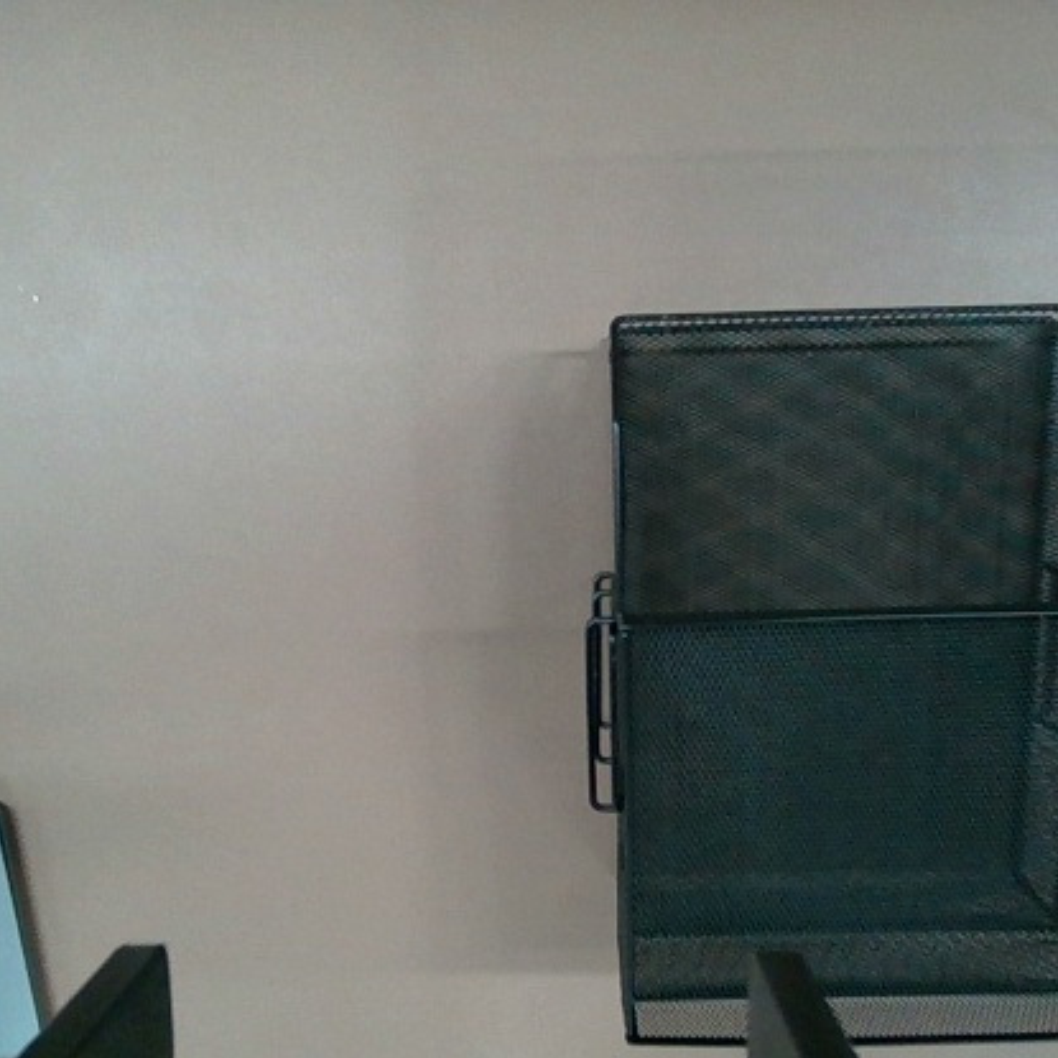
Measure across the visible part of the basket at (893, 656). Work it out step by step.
Physical size: about 36.8 cm
Opposite edges: (892, 313), (900, 1040)
Size in pixels = sqrt((900 - 892)^2 + (1040 - 313)^2) = 727 px
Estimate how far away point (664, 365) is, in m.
0.54
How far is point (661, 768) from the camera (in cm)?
58.1
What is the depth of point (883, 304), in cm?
53.6
